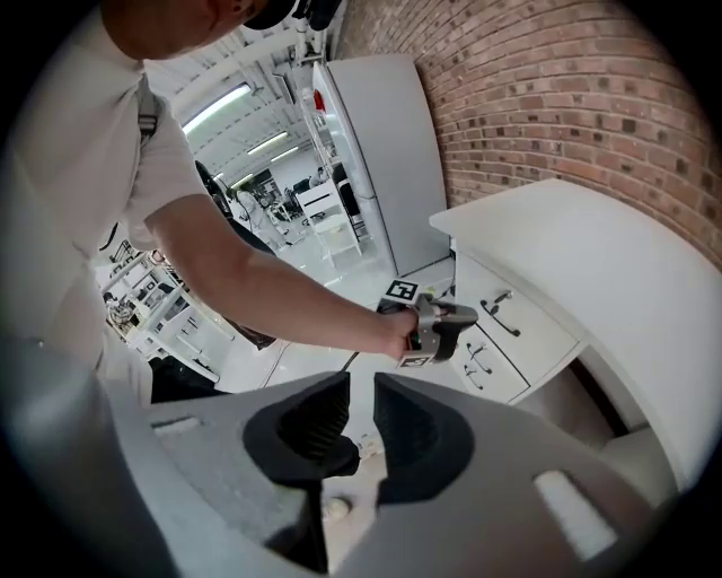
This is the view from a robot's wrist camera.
Of the surface at <287, 346> and the surface at <490, 255>, the shallower in depth is the surface at <490, 255>.
The surface at <464, 298> sits 0.44m from the camera.
The range from the camera to the surface at <336, 219> is 1.82m.
Along the camera's viewing axis, the surface at <335, 238> is 2.63m out.
The direct distance between the surface at <335, 238> and the surface at <490, 255> works out to 2.60m.
